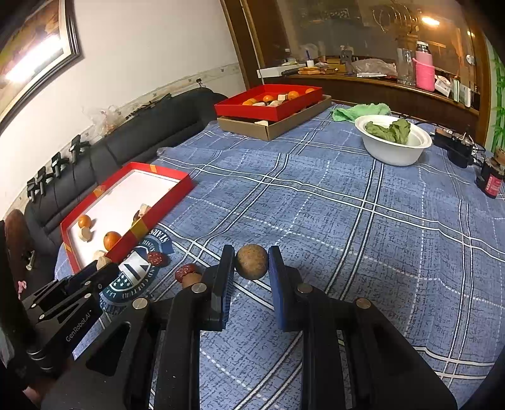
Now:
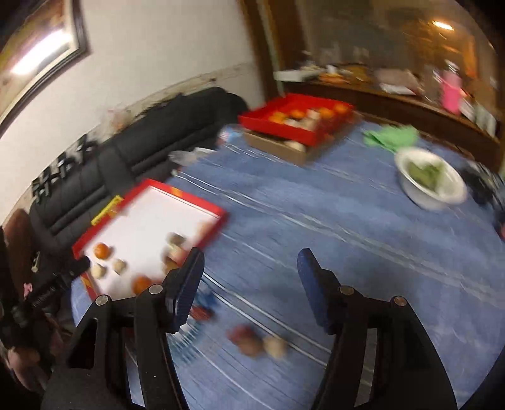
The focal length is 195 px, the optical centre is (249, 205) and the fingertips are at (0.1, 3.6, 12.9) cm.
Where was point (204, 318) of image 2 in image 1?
[158, 262]
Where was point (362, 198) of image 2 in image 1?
[321, 158]
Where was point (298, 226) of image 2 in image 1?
[254, 182]
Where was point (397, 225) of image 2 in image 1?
[356, 177]
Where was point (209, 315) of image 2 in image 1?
[161, 259]
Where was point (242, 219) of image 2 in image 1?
[205, 183]
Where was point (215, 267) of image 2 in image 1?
[175, 221]
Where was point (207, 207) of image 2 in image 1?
[176, 177]
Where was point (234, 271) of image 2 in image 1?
[192, 222]
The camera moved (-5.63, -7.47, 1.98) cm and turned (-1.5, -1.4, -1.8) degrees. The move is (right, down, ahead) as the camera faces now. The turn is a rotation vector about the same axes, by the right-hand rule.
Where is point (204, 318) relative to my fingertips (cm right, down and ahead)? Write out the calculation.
Same point in image 1: (158, 262)
Lens distortion: too large to triangulate
Estimated depth ≈ 19.8 cm
Right of the camera ≈ -5.3 cm
Down from the camera ≈ 13.4 cm
Offset = (right, down, depth) − fingertips = (-5.3, 13.4, 19.8) − (0.1, 3.6, 12.9) = (-5.4, 9.8, 6.9) cm
Would closing now pinch that exact spot? no
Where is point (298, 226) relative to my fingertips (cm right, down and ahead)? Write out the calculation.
Same point in image 1: (254, 182)
Lens distortion: small
Corrected for the turn = (254, 182) rotated by (1.5, 1.4, 1.8) degrees = (260, 177)
Disparity in y = 177 − 226 = -49 px
Pixels from centre = 177 − 205 = -28 px
Depth = (focal length × move down − pixels from centre × move ahead) / disparity = (195 × (-7.47) − (-28) × 1.98) / (-49) = (-1456.65 − (-55.44)) / (-49) = -1401.21 / (-49) = 28.6 cm
Right of the camera ≈ 7.4 cm
Down from the camera ≈ 3.1 cm
Offset = (right, down, depth) − fingertips = (7.4, 3.1, 28.6) − (0.1, 3.6, 12.9) = (7.3, -0.5, 15.7) cm
Would closing now pinch that exact spot? no
